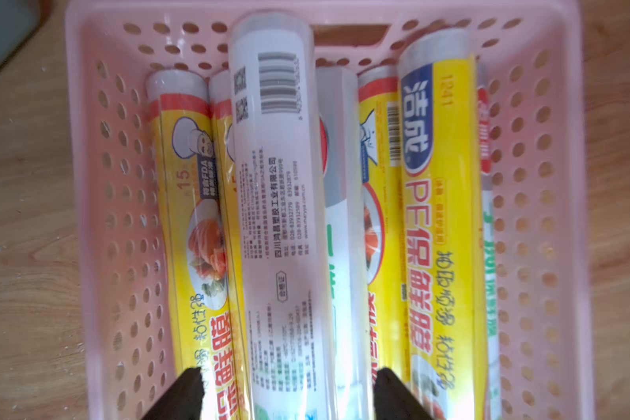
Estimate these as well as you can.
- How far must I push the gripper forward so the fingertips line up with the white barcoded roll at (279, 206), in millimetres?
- Approx. 55 mm
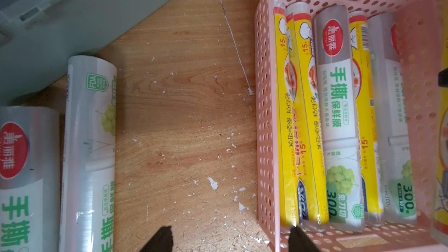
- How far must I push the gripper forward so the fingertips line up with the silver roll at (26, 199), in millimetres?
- Approx. 73 mm
